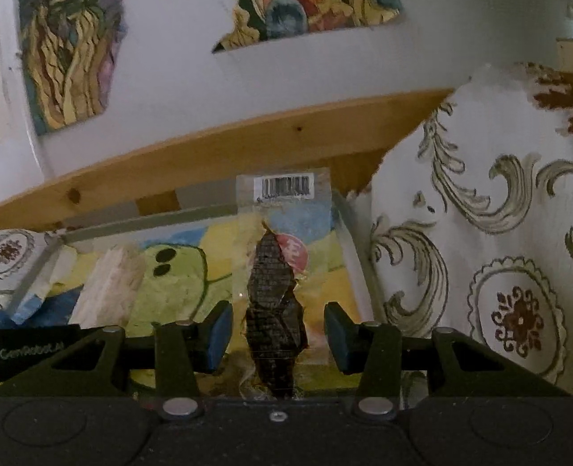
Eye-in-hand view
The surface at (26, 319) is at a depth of 0.26 metres.
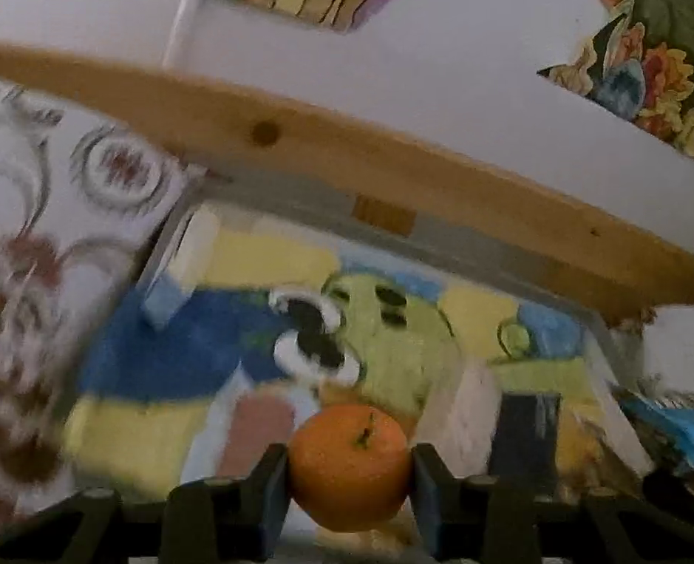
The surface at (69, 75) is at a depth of 0.35 metres.
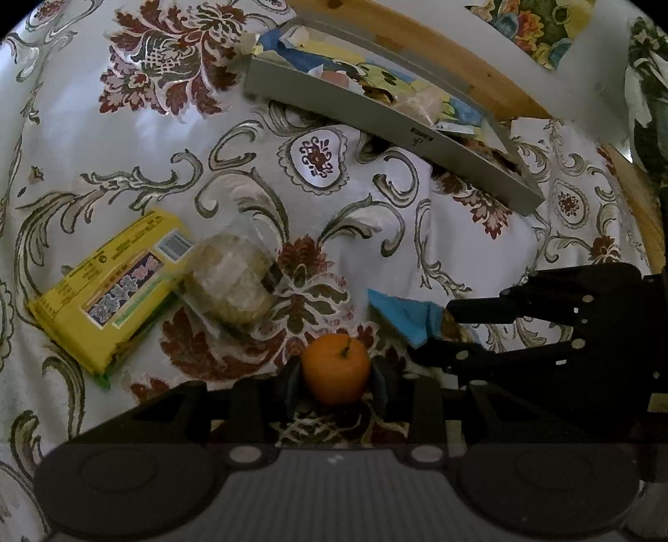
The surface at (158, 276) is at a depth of 0.14 metres.
